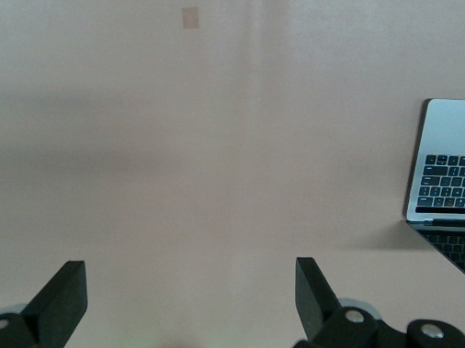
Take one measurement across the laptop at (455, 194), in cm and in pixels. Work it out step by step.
Real span ≈ 24.9 cm
Edges: (455, 100), (455, 264)
Apparent span = 264 - 100 = 164 px
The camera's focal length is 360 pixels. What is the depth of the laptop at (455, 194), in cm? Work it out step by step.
Depth = focal length * real span / apparent span = 360 * 24.9 / 164 = 54.7 cm
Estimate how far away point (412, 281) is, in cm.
63.5
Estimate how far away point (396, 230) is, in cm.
61.2
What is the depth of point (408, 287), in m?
0.638
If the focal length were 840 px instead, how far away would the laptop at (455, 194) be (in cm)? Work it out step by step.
Depth = focal length * real span / apparent span = 840 * 24.9 / 164 = 127.5 cm
